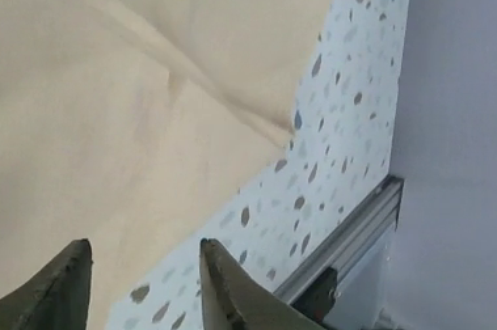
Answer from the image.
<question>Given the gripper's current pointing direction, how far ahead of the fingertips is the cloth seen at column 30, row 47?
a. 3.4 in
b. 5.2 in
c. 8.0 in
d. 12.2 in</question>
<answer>b</answer>
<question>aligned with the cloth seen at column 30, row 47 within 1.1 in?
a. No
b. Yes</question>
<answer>a</answer>
